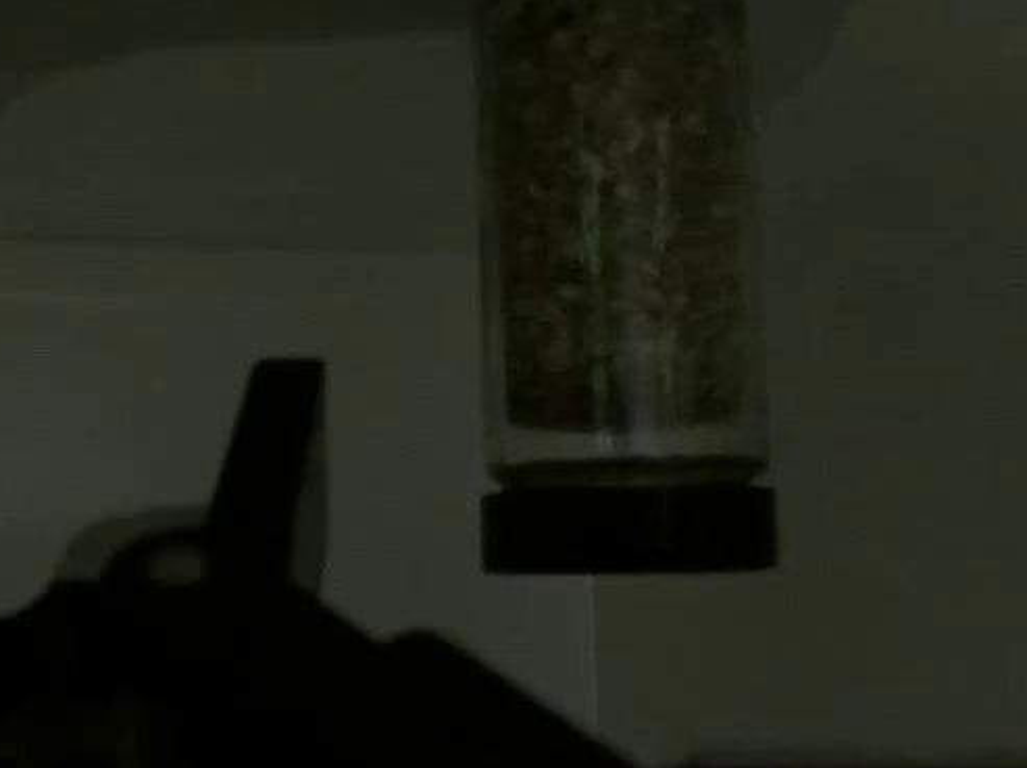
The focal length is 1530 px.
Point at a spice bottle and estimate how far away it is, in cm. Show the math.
Location: (625, 215)
Opposite edges: (483, 277), (752, 272)
Size in the image = √((752 − 483)² + (277 − 272)²) = 269 px
True size ≈ 4.0 cm
Distance from the camera = focal length × true size / size in the image = 1530 × 4.0 / 269 = 22.8 cm
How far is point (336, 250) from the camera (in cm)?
45.2
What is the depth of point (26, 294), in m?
0.428
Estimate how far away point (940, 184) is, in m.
0.311
